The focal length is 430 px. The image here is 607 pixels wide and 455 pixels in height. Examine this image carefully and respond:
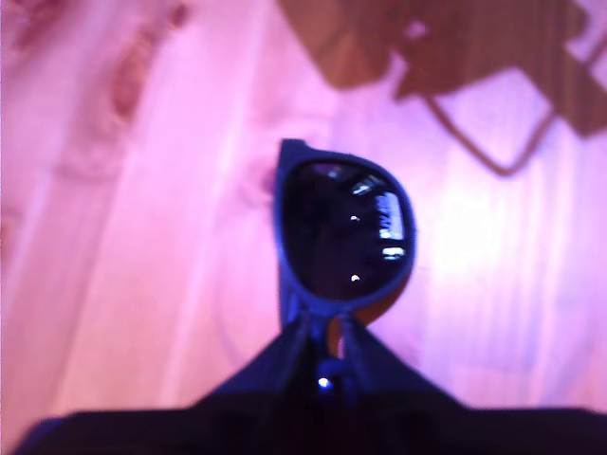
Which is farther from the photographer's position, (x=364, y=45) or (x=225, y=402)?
(x=364, y=45)

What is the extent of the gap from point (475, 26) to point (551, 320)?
0.112 meters

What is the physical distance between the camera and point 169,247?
0.180 metres

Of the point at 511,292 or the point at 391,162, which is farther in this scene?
the point at 391,162

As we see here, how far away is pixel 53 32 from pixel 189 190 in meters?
0.130

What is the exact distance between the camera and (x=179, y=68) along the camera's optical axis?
200 millimetres

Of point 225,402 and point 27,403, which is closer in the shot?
point 225,402

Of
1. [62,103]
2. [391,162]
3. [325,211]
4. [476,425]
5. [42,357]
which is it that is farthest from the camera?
[62,103]

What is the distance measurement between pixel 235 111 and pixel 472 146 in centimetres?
9.8

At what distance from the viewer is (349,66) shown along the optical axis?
177mm

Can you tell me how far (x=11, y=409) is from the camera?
18.2 cm

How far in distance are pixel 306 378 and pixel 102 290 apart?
0.361 feet

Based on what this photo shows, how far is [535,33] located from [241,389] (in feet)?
0.526

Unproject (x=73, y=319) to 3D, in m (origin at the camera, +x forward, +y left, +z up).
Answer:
(0.184, 0.101, -0.037)

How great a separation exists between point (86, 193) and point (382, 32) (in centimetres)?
14.8

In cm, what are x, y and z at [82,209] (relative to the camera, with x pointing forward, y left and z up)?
(19.6, 10.3, 1.1)

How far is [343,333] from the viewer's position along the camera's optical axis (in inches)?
4.58

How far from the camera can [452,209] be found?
0.500 ft

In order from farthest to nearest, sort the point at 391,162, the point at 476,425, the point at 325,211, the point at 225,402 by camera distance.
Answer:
the point at 391,162
the point at 325,211
the point at 225,402
the point at 476,425

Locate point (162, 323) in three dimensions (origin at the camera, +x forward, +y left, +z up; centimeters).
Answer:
(17.2, 5.9, -3.6)

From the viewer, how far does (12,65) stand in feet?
0.758

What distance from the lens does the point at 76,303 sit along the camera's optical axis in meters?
0.185

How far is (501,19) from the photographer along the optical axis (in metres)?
0.164
